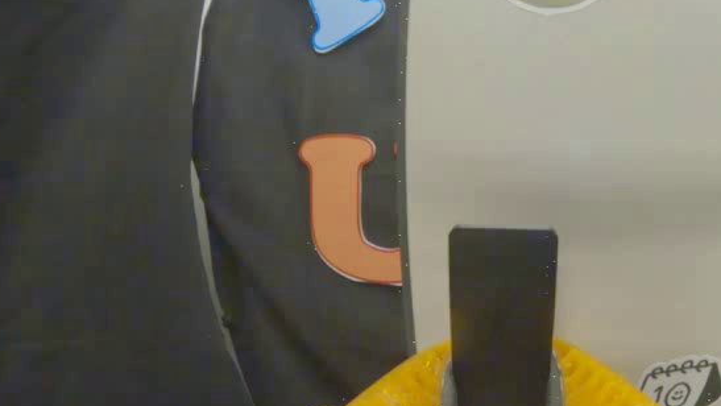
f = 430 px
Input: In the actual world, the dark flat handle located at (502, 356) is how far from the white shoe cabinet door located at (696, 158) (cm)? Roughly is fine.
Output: 10 centimetres
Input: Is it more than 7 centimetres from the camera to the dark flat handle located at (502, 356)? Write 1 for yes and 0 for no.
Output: 1
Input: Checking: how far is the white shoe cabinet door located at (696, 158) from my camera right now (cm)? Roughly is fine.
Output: 12 centimetres
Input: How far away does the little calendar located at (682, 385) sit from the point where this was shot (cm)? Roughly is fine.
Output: 13 centimetres
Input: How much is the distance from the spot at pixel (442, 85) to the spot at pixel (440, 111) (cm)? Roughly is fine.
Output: 1 centimetre
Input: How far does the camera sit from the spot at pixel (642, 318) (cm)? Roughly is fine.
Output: 13 centimetres
